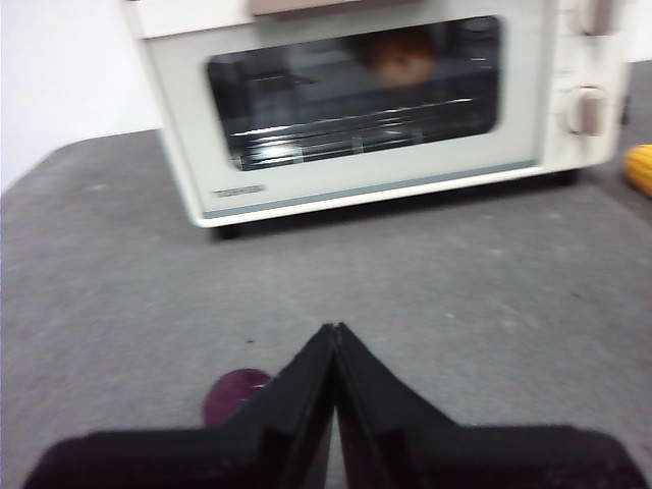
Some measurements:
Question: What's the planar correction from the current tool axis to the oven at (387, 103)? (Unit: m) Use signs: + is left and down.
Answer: -0.04, -0.05

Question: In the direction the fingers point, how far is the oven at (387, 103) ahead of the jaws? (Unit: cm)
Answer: 27

